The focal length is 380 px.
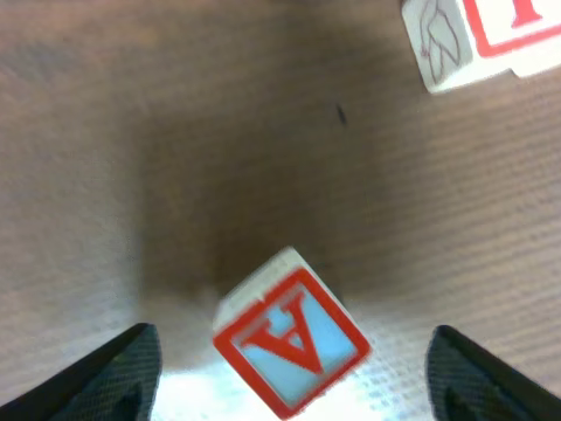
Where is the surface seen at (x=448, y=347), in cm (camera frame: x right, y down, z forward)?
(3.7, 3.1, 8.3)

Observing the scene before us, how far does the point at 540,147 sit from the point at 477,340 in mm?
69

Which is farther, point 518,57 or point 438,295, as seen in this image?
point 438,295

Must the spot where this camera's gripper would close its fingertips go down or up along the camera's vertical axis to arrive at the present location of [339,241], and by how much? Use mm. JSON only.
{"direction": "up", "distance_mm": 24}

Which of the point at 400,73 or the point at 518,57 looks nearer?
the point at 518,57

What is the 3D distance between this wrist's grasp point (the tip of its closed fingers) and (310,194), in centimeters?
4.8

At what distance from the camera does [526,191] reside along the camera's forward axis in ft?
0.415

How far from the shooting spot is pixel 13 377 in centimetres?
12.0

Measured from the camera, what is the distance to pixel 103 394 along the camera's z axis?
7.1 centimetres

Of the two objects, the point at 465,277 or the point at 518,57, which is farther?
the point at 465,277

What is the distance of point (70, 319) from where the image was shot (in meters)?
0.120

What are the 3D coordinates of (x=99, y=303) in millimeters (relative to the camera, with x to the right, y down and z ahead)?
(-57, 29, 120)

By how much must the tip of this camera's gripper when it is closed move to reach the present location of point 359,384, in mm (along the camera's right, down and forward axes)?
(25, 24, 31)

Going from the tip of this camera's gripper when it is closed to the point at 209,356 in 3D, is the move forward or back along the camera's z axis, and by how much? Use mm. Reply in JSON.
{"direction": "forward", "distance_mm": 28}

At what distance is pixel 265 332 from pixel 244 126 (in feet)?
0.207

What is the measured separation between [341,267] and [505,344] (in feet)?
0.211

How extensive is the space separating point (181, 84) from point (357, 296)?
88 millimetres

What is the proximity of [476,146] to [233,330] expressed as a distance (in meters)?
0.097

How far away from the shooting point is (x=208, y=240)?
12.1 cm

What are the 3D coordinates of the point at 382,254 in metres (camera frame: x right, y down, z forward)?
(0.034, 0.014, 0.125)

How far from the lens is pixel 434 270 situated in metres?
0.126

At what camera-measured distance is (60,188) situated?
0.118 m

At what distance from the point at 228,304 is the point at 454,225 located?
0.256 ft

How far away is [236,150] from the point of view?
0.396 feet

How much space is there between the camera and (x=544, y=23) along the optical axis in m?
0.093
